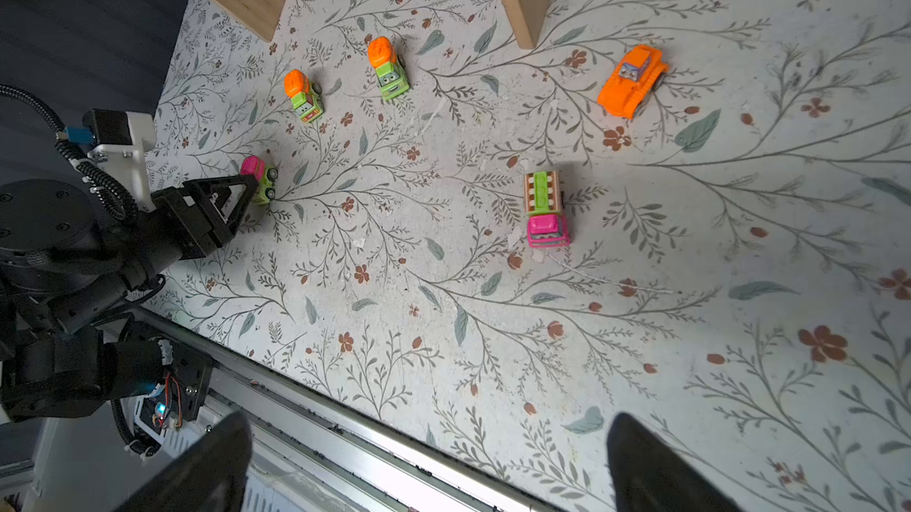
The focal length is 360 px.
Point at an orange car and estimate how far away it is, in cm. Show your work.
Position in the image: (635, 78)
Edges: (616, 68), (650, 92)
Span in the image = sqrt((650 - 616)**2 + (92 - 68)**2) = 42 px
Real span ~ 2.9 cm
Distance = focal length * real span / span in the image = 360 * 2.9 / 42 = 24.9 cm
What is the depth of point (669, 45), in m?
0.268
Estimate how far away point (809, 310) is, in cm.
20.6
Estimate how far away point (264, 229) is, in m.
0.441
